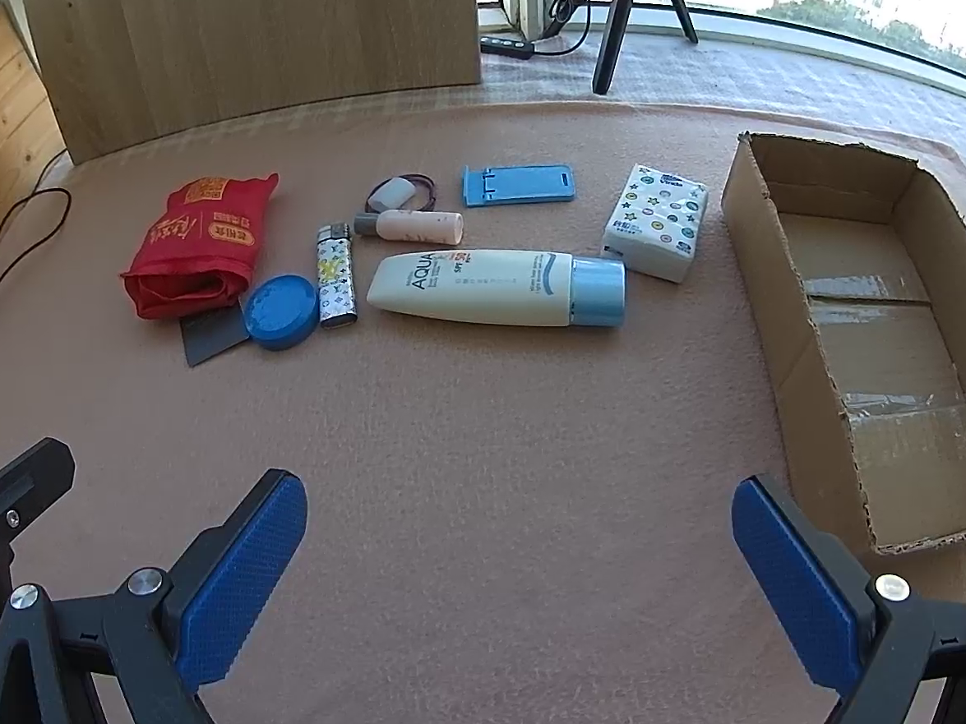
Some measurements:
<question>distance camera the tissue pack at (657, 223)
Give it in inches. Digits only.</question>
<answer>11.3</answer>
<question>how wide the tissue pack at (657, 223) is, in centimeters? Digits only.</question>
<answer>5.5</answer>
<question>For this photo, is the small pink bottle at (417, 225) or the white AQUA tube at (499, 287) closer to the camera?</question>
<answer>white AQUA tube</answer>
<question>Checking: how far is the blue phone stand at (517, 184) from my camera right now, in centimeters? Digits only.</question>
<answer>34.5</answer>
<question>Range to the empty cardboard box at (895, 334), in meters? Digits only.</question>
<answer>0.265</answer>
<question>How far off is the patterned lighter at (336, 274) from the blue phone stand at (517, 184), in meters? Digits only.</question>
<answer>0.139</answer>
